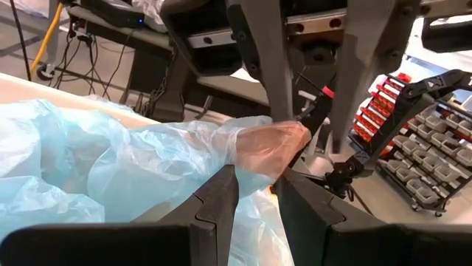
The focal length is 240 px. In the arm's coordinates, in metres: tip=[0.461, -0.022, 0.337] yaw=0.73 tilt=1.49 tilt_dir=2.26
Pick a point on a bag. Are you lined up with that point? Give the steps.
Bag: at (254, 151)
Going straight down, the gripper lands at: (260, 177)
Gap right in the image ≈ -0.009 m
Gap up in the image ≈ 0.001 m
Image right, in the arm's axes = (cos(yaw), sin(yaw)) = (cos(0.73), sin(0.73)) = (0.745, 0.667)
Image up, in the arm's axes = (-sin(yaw), cos(yaw)) = (-0.667, 0.745)
Move = gap right × image right + gap up × image up = -0.009 × (0.745, 0.667) + 0.001 × (-0.667, 0.745) = (-0.007, -0.005) m
New position = tip + move = (0.461, -0.022) + (-0.007, -0.005) = (0.454, -0.027) m
Length of the move = √((-0.007)² + (-0.005)²) = 0.009 m
Lined up (within 0.02 m)? 0.009 < 0.02, so yes
